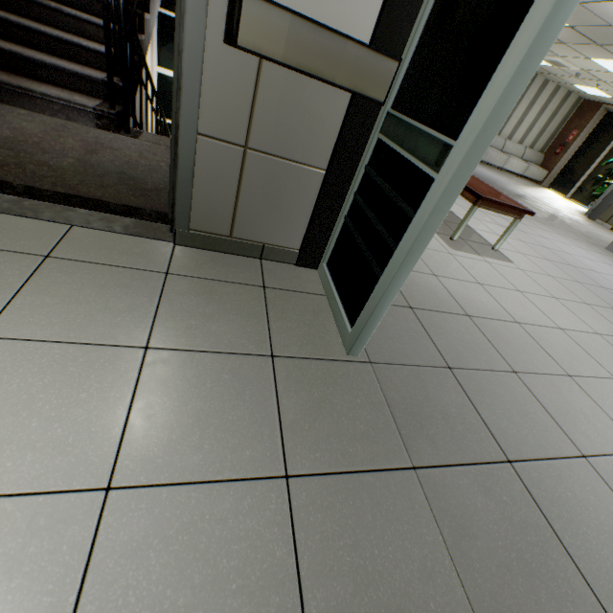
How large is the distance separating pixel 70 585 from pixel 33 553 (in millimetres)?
116

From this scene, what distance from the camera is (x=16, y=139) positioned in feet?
7.00

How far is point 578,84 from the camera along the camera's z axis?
10.8 metres

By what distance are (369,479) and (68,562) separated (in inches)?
33.3

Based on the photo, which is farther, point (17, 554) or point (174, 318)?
point (174, 318)

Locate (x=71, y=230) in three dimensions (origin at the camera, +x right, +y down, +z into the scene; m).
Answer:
(-1.21, -0.39, 1.58)

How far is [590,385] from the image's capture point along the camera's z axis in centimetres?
200

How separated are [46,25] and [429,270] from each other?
4208 mm

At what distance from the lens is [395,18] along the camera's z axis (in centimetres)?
127

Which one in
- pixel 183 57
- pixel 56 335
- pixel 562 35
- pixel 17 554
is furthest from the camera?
pixel 562 35

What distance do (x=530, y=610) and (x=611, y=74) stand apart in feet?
43.0

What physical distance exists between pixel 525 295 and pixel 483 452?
216 cm

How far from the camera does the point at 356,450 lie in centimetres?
113

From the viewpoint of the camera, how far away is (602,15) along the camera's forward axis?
5668 millimetres

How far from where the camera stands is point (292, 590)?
78 cm

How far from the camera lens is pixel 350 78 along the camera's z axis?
1.36m

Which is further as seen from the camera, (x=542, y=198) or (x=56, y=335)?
(x=542, y=198)

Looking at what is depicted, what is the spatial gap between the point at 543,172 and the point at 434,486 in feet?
56.6

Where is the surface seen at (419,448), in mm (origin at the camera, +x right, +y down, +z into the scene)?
(449, 568, 1224)

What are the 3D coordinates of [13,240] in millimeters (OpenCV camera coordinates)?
(-1338, -300, 1401)

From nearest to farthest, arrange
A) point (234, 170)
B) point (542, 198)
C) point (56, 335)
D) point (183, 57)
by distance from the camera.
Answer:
point (56, 335) < point (183, 57) < point (234, 170) < point (542, 198)

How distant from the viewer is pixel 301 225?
184 cm

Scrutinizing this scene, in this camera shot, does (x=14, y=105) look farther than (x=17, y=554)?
Yes
